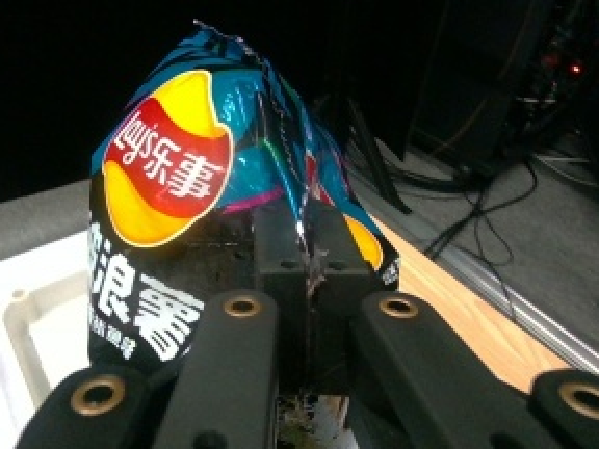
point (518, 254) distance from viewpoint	1.5 metres.
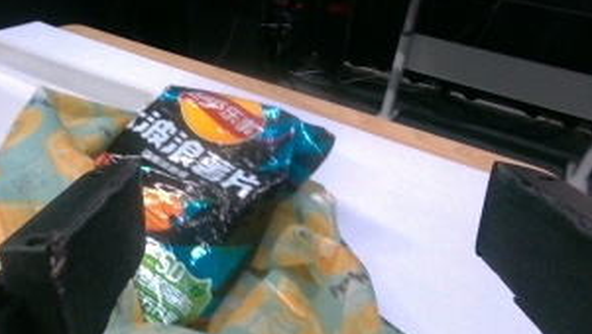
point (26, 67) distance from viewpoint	0.5 metres.
